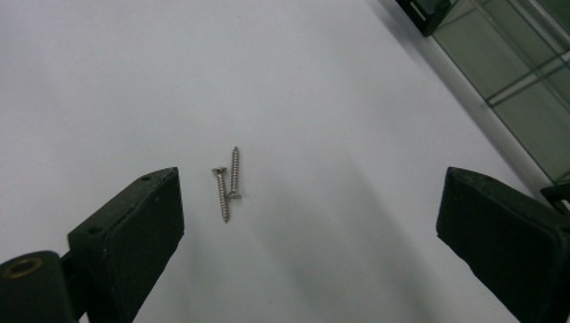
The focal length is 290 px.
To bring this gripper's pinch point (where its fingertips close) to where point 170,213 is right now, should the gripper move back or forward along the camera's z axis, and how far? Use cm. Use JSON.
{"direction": "back", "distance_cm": 2.9}

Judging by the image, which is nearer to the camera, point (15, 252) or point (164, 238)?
point (164, 238)

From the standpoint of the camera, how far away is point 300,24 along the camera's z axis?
15.4 cm

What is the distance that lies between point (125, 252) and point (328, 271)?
8.7cm

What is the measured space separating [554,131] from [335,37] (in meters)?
0.105

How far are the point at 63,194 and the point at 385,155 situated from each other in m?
0.149

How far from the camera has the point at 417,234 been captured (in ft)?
0.425

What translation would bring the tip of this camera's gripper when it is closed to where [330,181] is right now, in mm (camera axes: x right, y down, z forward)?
(12, 3, 22)

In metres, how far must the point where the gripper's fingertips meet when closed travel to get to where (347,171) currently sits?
0.031

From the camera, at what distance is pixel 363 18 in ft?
0.511

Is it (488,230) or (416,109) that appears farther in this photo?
(416,109)

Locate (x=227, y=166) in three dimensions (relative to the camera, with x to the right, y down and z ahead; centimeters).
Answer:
(-2.6, 0.2, 13.6)

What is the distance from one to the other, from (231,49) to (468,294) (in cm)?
15.8

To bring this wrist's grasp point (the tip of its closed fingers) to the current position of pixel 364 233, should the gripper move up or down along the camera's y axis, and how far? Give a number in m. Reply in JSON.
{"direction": "down", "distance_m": 0.026}

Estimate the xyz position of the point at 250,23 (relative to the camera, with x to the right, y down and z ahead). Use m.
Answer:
(-0.018, -0.073, 0.154)

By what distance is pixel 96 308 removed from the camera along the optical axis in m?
0.059

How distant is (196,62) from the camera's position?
5.85 inches

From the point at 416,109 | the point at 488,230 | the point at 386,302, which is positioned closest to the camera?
the point at 488,230

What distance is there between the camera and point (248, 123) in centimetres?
14.1

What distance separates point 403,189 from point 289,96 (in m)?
0.070

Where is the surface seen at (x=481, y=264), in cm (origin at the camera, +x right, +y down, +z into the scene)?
(5.2, 2.7, 7.6)

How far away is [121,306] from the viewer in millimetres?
61

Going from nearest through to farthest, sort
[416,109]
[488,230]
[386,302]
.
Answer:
1. [488,230]
2. [386,302]
3. [416,109]

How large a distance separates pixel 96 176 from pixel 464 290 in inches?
6.74

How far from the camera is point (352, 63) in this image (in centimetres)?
14.9

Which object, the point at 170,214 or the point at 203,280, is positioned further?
the point at 203,280

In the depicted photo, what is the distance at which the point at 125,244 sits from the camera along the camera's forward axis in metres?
0.063
